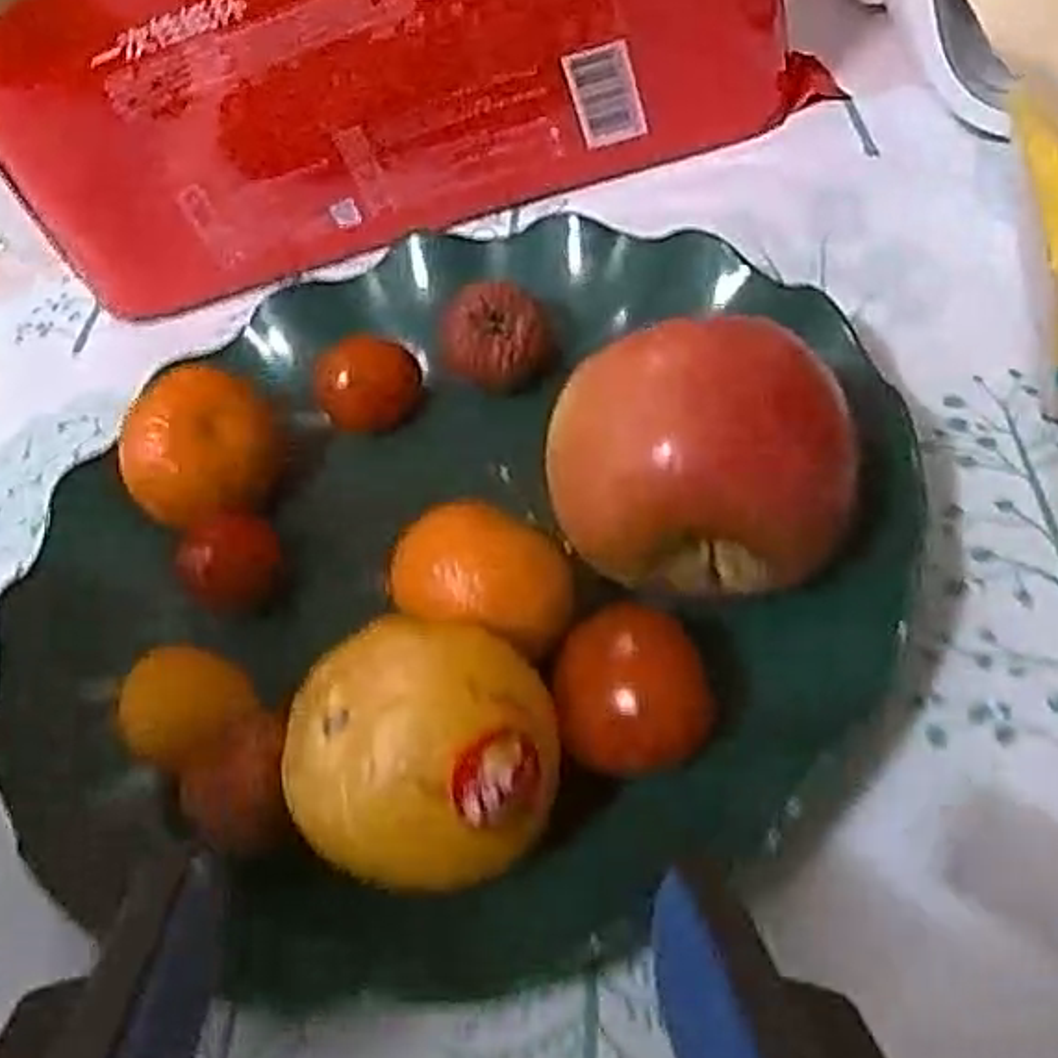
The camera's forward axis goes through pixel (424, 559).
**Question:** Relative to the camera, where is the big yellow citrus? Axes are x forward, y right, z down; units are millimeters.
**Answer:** (199, -1, 28)

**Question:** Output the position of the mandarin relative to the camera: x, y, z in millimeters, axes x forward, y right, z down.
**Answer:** (231, 10, -2)

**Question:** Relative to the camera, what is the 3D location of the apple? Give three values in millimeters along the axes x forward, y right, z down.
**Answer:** (213, 52, -27)

